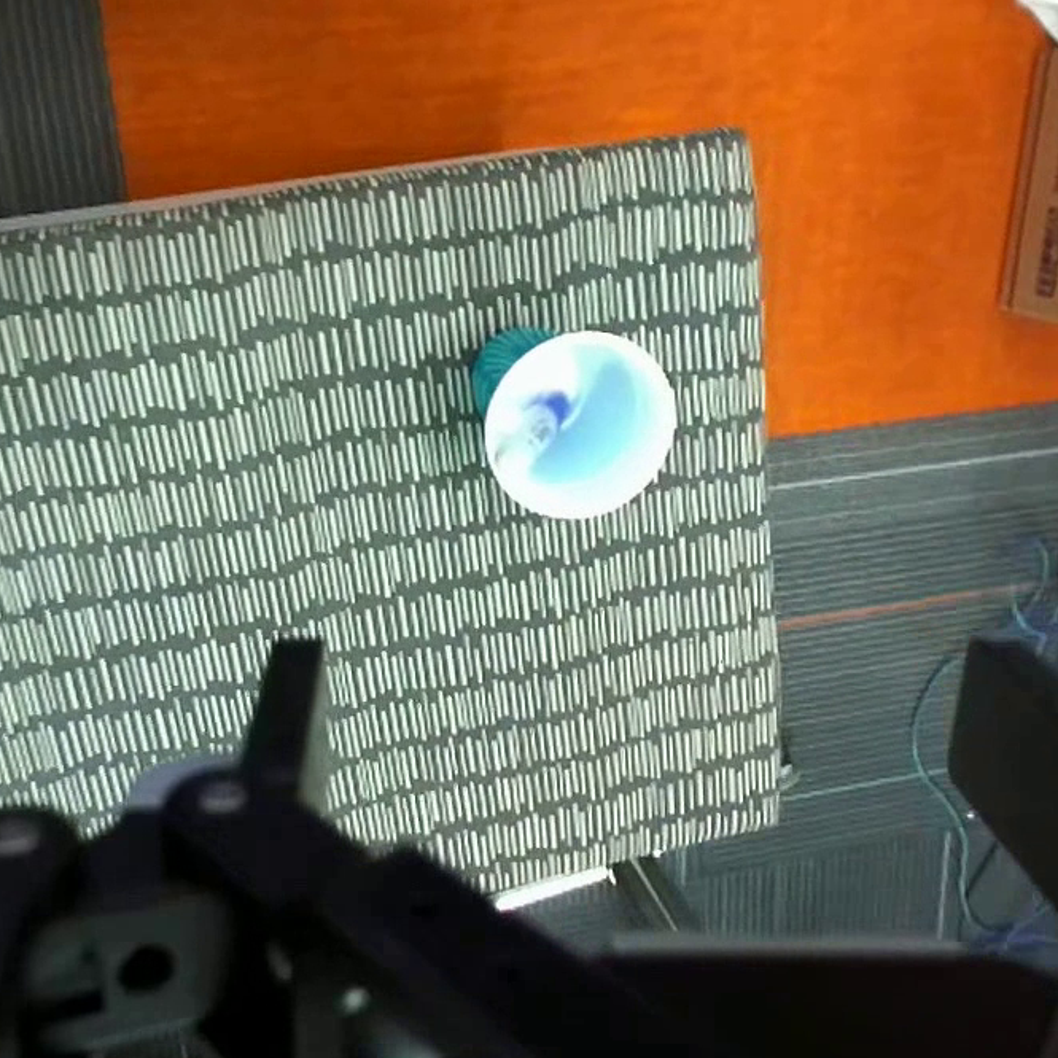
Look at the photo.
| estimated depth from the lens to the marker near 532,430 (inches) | 24.5 |
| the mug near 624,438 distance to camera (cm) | 60.3 |
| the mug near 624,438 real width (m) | 0.096 |
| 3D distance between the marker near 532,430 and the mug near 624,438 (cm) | 5.0 |
